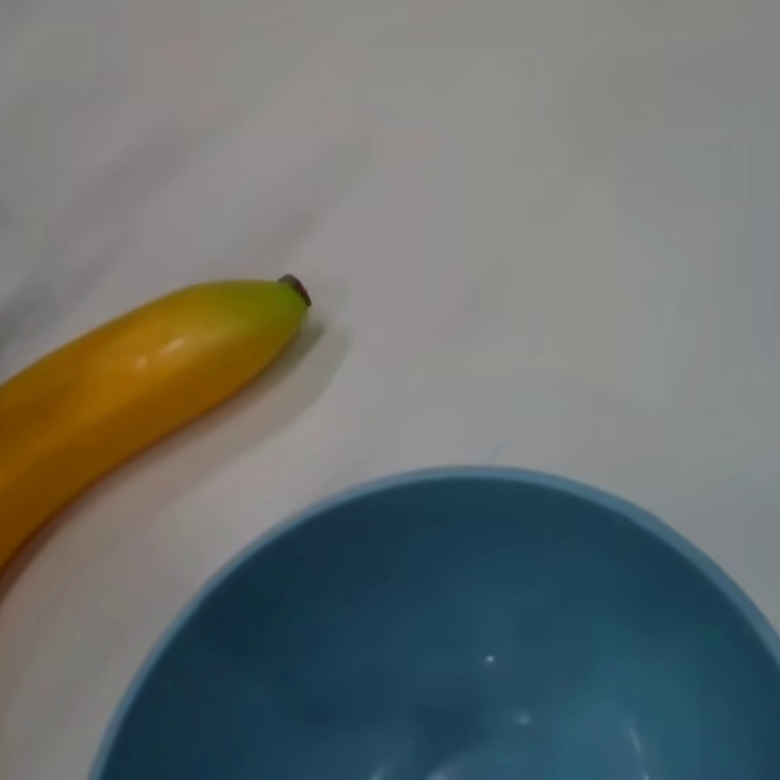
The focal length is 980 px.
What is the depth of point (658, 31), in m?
0.369
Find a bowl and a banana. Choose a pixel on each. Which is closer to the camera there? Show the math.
Bowl: at (478, 650), depth ~ 25.2 cm
Banana: at (124, 390), depth ~ 31.5 cm
Comparison: 25.2 < 31.5
Answer: bowl
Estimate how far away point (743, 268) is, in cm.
31.5
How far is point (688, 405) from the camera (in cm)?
29.8
